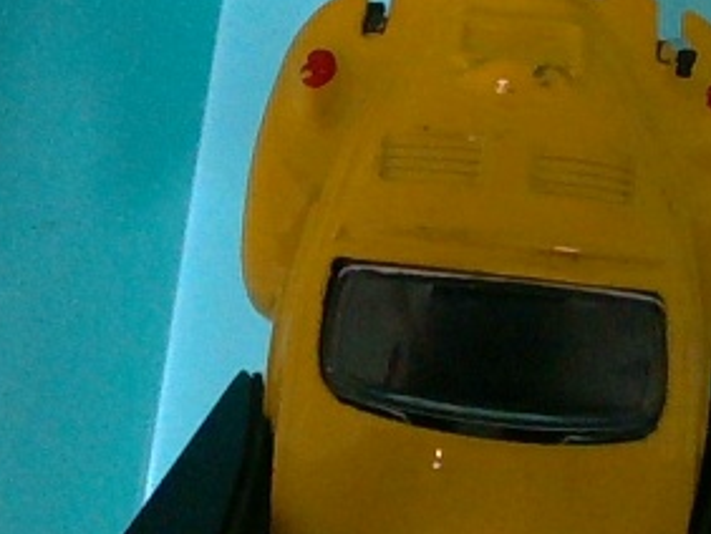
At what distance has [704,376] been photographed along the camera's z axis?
79mm

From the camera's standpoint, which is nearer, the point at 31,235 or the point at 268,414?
the point at 268,414

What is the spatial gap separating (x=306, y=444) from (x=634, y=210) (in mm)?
31

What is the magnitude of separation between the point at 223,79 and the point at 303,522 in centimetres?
16.4

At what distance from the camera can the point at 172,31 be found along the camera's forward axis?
0.687 feet

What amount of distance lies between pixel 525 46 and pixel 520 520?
0.120 feet

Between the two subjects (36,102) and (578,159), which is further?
(36,102)

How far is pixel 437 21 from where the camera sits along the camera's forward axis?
0.08 m

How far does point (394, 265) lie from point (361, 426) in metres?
0.01

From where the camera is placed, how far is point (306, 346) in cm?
7.9

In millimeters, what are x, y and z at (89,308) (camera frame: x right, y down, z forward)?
(-55, 8, 209)

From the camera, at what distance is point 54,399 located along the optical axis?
205 mm

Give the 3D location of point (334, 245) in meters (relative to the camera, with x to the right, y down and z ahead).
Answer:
(-0.002, -0.002, 0.078)

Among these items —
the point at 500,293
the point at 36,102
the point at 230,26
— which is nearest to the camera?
the point at 500,293

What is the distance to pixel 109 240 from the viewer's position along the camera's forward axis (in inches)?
8.23

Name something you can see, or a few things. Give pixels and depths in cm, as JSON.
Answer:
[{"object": "toy", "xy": [490, 381], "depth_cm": 7.5}]

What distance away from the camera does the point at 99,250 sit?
0.21m

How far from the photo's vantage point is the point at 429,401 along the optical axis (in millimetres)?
76
